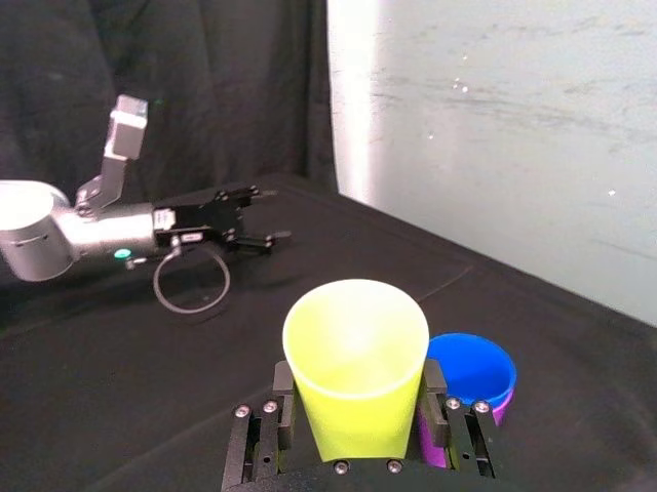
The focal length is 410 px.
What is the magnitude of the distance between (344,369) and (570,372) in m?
0.287

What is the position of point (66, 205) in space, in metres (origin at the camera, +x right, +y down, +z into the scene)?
(-0.284, -0.050, 0.428)

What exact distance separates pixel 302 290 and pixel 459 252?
0.238 meters

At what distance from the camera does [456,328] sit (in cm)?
44.3

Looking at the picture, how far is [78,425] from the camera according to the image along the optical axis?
352 mm

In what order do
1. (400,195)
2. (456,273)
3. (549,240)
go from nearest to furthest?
(456,273)
(549,240)
(400,195)

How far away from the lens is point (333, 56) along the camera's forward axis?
102.7 centimetres

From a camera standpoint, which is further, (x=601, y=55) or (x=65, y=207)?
(x=601, y=55)

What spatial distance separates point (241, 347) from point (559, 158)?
627mm

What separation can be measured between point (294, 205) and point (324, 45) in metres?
0.427

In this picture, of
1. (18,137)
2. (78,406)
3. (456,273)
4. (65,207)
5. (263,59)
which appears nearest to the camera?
(78,406)

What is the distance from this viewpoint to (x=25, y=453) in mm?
330

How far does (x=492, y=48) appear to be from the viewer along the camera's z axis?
29.32 inches

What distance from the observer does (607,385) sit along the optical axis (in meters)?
0.362

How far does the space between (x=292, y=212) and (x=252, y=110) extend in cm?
29.4

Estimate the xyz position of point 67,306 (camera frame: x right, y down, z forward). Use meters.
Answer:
(-0.338, 0.070, 0.511)

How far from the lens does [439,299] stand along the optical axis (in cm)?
49.1

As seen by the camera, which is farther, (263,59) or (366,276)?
(263,59)

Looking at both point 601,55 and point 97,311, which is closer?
point 97,311

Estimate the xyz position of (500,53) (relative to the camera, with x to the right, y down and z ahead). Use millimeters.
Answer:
(308, -365, 735)

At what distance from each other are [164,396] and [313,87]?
32.17 inches

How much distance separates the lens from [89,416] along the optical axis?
1.181 feet

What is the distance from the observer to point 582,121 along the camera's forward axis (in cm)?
65.8
